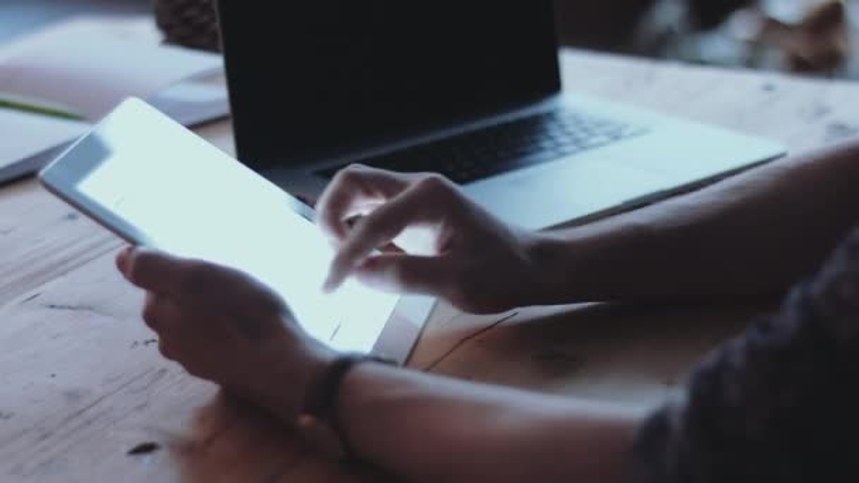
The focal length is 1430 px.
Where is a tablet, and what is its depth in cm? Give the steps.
Pixel: (225, 223)
Edges: (81, 139), (417, 336)
Size in the image = √((417 − 81)² + (336 − 139)²) = 389 px
True size ≈ 21.0 cm
Distance = focal length × true size ÷ size in the image = 1430 × 21.0 ÷ 389 = 77.2 cm
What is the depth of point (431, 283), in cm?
78.9
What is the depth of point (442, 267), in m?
0.79
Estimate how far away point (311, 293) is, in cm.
77.3
